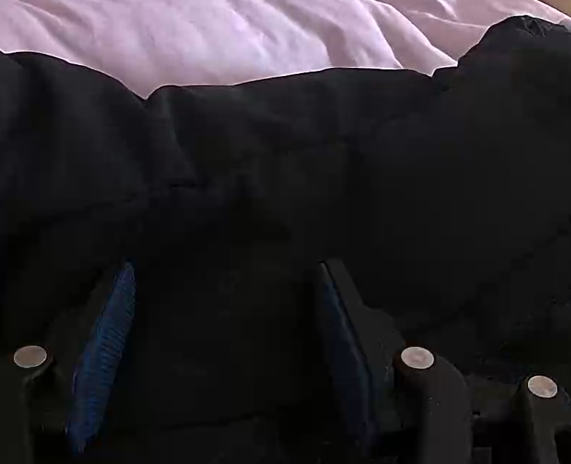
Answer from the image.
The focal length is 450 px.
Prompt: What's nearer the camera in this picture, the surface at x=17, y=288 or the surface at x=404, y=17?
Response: The surface at x=17, y=288.

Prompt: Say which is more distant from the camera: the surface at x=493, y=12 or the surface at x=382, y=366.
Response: The surface at x=493, y=12.

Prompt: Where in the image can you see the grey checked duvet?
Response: Grey checked duvet not visible.

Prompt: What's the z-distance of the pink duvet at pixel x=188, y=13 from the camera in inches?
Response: 10.2 inches.

